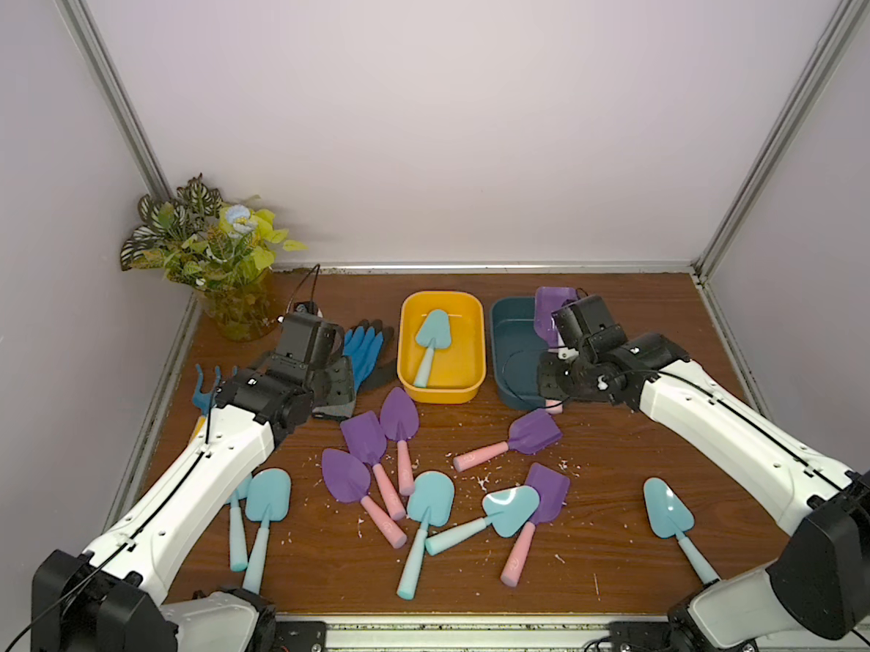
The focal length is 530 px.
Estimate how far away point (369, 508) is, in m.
0.867
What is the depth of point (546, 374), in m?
0.754
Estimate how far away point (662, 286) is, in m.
1.221
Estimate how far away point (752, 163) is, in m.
1.042
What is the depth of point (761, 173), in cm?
102.7
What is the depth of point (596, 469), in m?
0.920
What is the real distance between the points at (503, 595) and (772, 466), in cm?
47.9
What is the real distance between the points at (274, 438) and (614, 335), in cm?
41.1
